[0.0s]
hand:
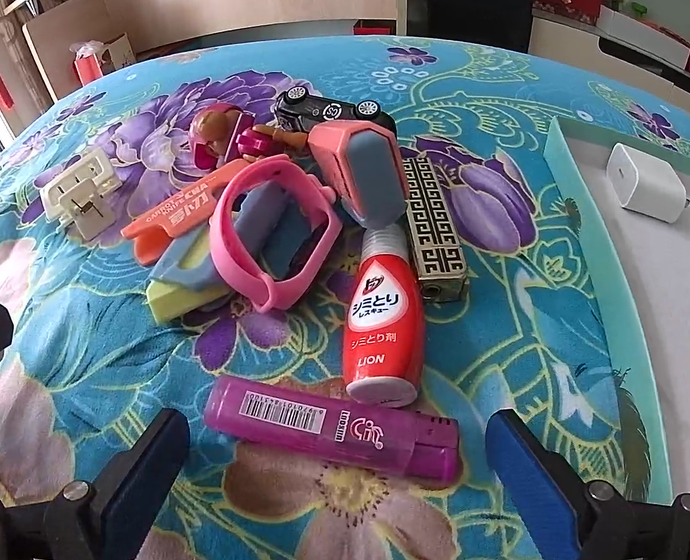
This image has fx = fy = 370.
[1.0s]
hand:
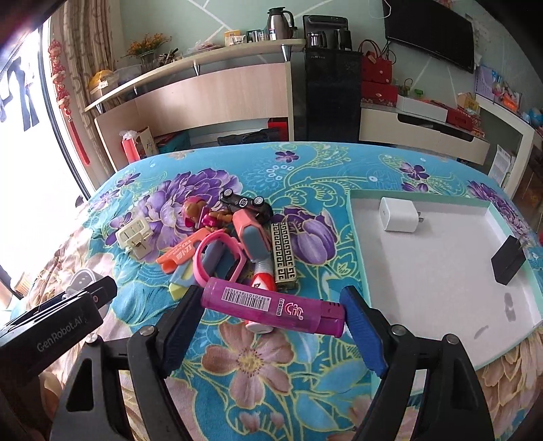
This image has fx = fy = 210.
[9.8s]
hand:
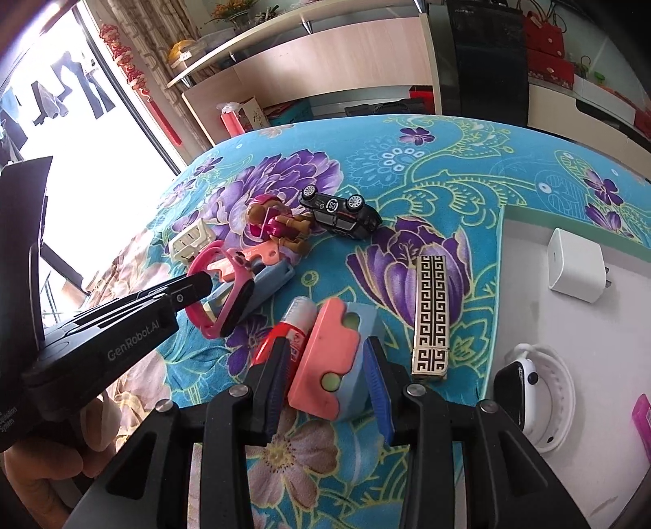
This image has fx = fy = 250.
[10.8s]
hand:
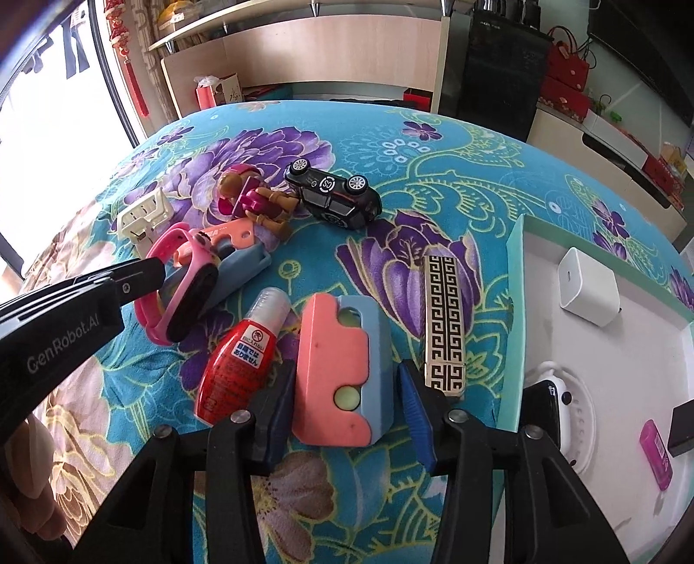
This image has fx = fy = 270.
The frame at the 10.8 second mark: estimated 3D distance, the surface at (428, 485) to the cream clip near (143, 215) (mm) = 261
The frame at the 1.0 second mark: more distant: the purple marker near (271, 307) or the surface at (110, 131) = surface at (110, 131)
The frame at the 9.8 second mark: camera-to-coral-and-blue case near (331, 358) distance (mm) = 128
